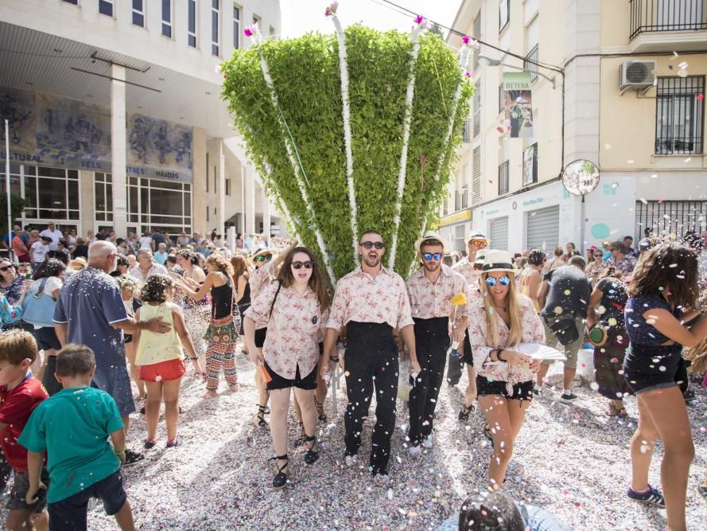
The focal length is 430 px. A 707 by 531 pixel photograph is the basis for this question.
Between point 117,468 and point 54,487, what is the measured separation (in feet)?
0.96

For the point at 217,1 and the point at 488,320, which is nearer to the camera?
the point at 488,320

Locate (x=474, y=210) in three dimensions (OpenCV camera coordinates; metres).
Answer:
(6.02, -2.74, 21.52)

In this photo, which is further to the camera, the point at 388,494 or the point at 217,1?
the point at 217,1

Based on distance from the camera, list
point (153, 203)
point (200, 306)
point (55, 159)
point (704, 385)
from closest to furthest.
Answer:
point (704, 385) < point (200, 306) < point (55, 159) < point (153, 203)

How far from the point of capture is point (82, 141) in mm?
18971

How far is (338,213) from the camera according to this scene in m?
3.96

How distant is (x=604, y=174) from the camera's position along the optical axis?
1138 cm

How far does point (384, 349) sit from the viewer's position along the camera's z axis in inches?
135

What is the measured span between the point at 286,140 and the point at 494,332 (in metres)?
2.38

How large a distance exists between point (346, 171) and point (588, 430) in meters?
3.42

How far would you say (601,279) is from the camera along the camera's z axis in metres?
4.61

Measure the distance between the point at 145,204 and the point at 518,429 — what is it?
23364 millimetres

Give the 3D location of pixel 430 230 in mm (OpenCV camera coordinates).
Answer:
(758, -345, 4251)

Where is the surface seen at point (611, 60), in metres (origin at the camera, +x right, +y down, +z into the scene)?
(6.68, -5.33, 11.22)

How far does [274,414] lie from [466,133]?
21.0 m

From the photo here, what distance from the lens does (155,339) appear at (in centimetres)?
386

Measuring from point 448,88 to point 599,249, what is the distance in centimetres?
711

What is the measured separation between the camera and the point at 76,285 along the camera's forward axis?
346 cm

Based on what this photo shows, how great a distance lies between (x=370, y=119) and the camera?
381 cm

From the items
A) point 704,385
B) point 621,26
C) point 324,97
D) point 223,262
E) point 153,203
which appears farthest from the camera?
point 153,203

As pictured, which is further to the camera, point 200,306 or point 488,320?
point 200,306

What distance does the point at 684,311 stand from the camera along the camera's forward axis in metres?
2.68
